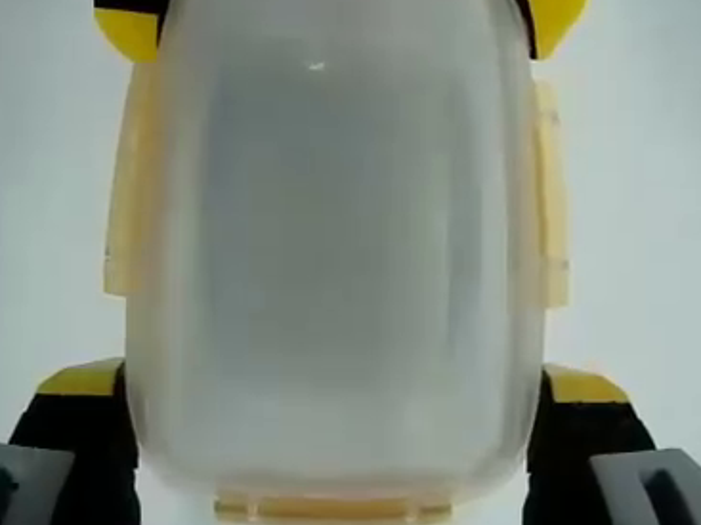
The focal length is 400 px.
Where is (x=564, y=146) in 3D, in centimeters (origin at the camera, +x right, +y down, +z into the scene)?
(10.6, -5.2, 17.3)

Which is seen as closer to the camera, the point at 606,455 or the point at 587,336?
the point at 606,455

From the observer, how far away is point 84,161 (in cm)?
15.5

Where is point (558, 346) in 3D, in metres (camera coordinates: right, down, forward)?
(0.098, 0.043, 0.171)

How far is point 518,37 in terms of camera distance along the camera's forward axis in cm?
9.9

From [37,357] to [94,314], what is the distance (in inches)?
1.85

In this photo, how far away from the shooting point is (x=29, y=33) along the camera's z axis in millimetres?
151

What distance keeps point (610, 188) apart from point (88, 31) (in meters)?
0.286

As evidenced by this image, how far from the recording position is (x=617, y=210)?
0.574 feet

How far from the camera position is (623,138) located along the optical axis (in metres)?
0.176

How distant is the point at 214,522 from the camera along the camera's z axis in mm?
158

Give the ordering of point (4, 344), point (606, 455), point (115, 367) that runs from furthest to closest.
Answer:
point (4, 344) → point (115, 367) → point (606, 455)

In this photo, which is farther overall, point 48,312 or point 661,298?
point 661,298

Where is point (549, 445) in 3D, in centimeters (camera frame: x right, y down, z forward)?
(4.4, 4.2, 7.5)

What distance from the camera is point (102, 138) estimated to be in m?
0.155

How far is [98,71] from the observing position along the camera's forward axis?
155mm

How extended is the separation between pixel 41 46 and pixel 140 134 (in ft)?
0.497

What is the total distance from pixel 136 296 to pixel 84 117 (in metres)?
0.120

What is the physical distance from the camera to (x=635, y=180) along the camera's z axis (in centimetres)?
17.6

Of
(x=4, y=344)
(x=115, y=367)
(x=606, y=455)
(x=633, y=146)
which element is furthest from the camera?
(x=633, y=146)

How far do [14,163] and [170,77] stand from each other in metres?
0.137

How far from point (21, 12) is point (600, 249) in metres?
0.358

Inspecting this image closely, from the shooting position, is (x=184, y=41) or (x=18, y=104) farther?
(x=18, y=104)
